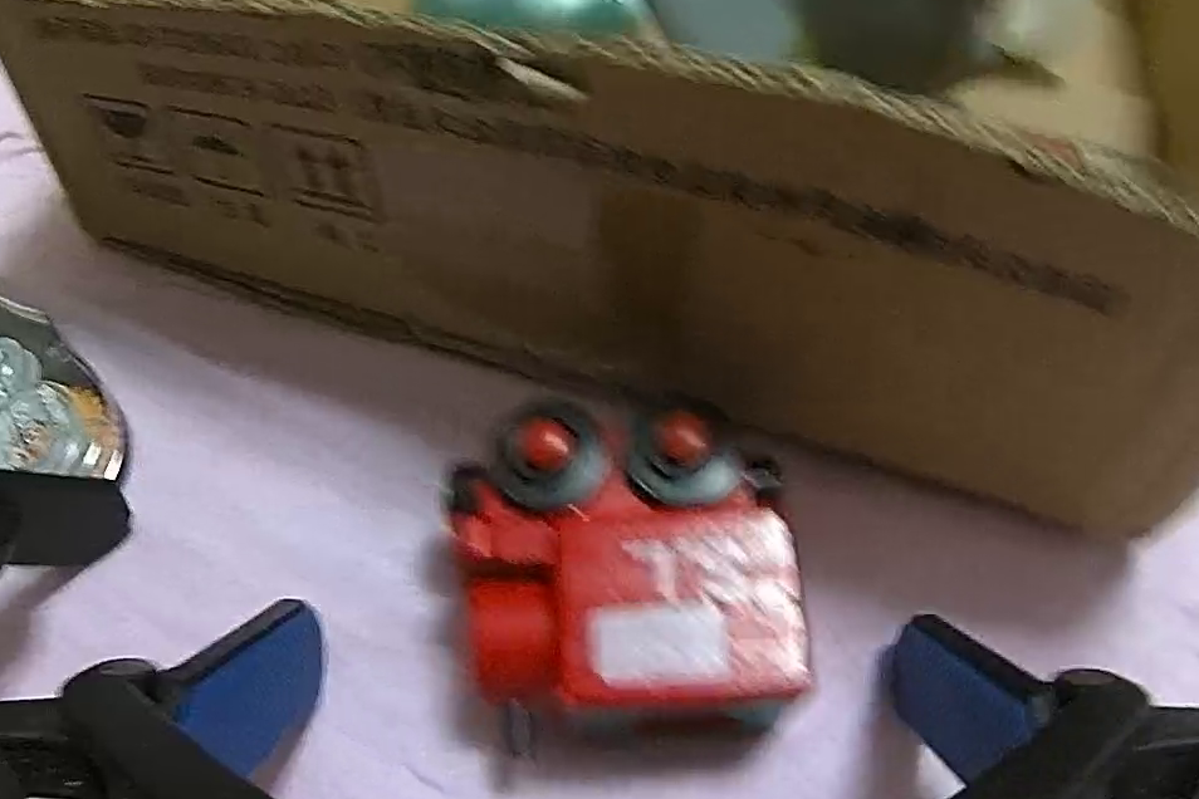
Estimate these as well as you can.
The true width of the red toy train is 5.1 centimetres.
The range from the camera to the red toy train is 13.0 centimetres.
